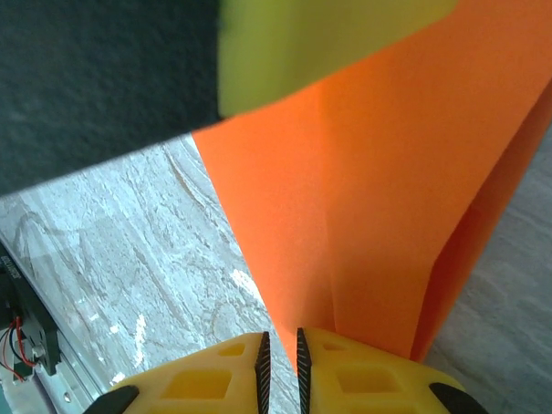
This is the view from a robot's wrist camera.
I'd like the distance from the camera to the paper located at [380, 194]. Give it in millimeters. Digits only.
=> 74
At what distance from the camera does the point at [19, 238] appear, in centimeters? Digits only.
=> 32.6
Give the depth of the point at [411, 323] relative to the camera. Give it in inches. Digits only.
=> 3.0
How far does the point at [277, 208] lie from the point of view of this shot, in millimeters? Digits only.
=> 94
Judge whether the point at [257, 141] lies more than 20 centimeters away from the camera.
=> No.
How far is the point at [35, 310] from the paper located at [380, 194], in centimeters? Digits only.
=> 35.6
